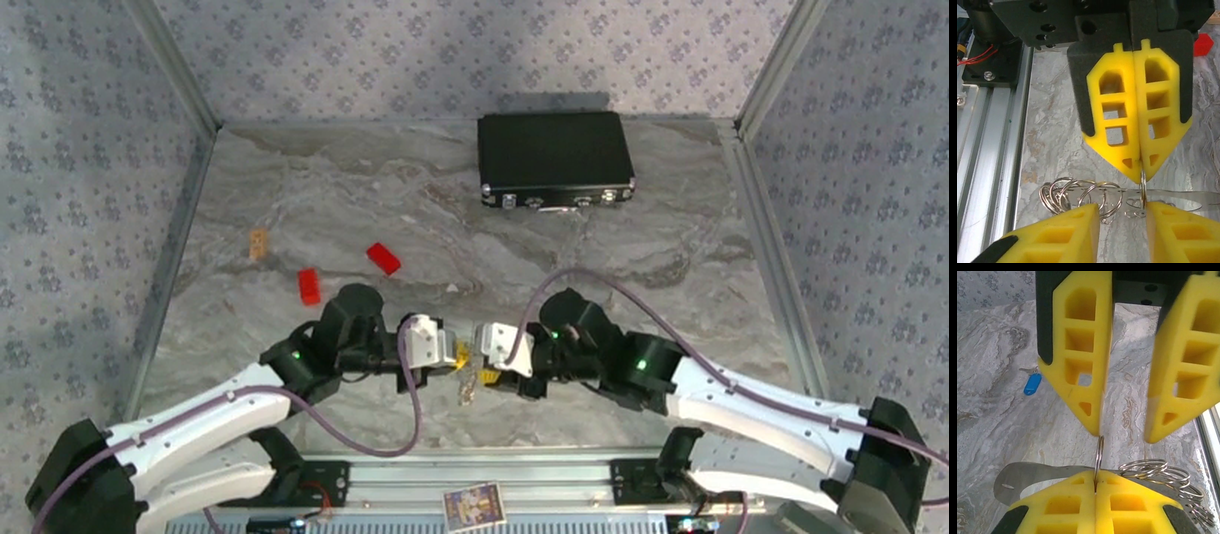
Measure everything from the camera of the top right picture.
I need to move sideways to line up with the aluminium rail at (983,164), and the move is 16.1 centimetres to the left.
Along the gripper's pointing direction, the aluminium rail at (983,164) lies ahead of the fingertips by 13.9 centimetres.
